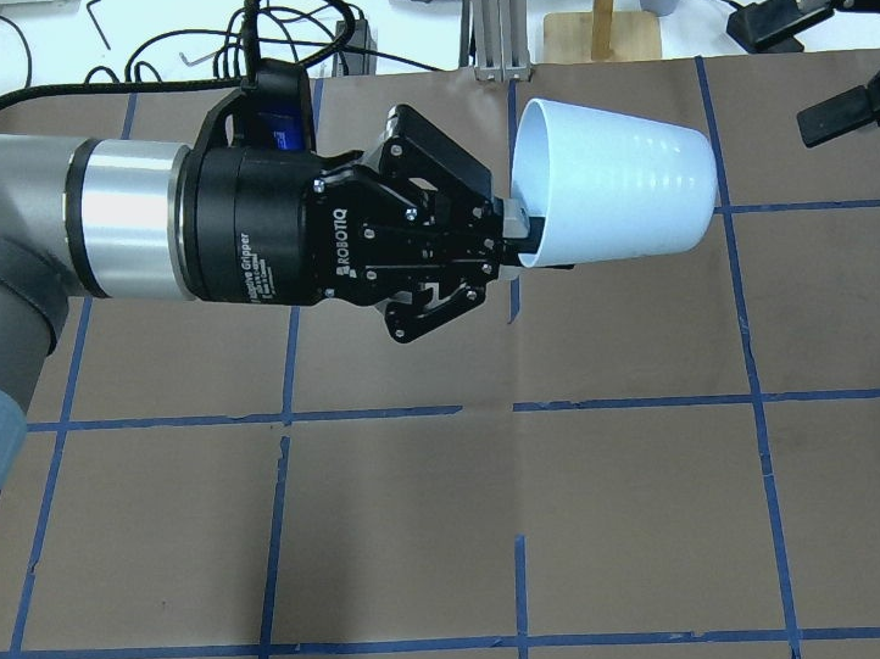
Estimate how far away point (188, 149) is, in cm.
39.5
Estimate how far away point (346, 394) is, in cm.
90.2
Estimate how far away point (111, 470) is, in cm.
87.7
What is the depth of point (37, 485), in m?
0.88
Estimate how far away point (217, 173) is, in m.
0.39
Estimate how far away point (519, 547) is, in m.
0.82
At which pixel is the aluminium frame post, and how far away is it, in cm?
(502, 28), 99.4 cm
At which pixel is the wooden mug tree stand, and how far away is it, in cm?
(605, 33), 114.6 cm
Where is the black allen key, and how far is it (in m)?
(93, 17), 1.279 m
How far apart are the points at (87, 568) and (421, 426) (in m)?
0.35
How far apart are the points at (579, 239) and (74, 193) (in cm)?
22.6
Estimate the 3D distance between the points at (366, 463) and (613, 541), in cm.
26.1
